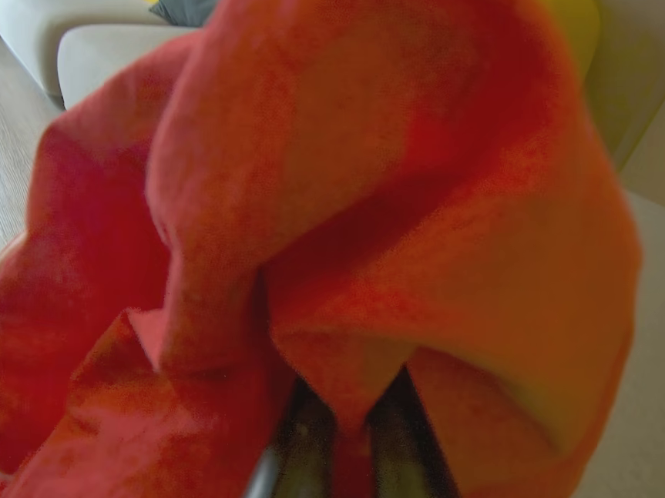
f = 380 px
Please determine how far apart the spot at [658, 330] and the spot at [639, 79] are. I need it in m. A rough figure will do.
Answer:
0.77 m.
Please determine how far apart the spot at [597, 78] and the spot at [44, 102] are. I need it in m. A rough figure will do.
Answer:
1.89 m.
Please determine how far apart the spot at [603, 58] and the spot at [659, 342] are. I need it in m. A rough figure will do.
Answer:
0.82 m.
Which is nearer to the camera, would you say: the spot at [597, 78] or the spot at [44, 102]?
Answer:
The spot at [597, 78].
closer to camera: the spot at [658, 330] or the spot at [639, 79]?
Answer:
The spot at [658, 330].
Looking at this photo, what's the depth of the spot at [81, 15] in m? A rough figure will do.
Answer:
1.29 m.
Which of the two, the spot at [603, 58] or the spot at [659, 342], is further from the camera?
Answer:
The spot at [603, 58].
